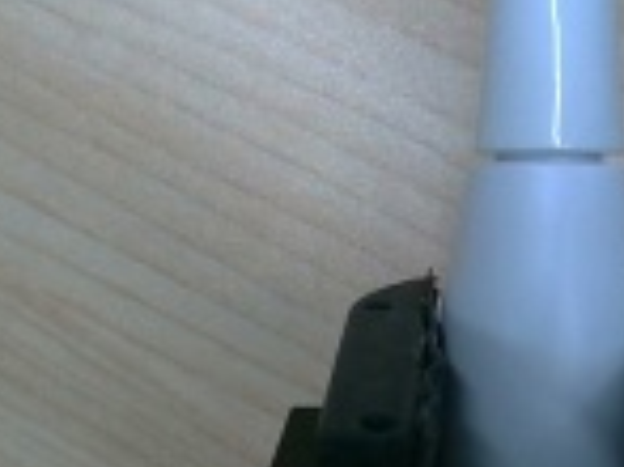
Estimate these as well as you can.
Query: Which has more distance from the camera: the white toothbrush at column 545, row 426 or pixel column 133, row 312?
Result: pixel column 133, row 312
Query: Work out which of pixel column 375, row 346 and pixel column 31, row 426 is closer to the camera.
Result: pixel column 375, row 346
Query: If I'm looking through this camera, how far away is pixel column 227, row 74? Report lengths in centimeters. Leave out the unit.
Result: 13.6
